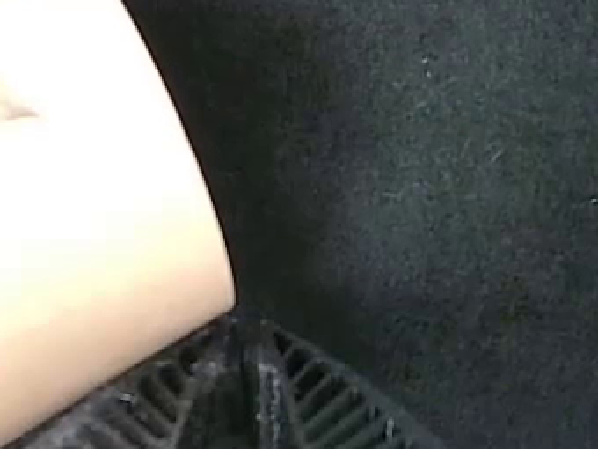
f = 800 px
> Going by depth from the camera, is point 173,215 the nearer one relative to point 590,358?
yes
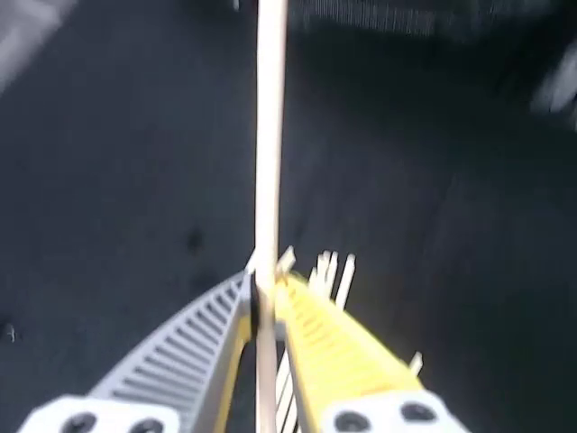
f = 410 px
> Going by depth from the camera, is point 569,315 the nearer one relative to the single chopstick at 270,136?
no
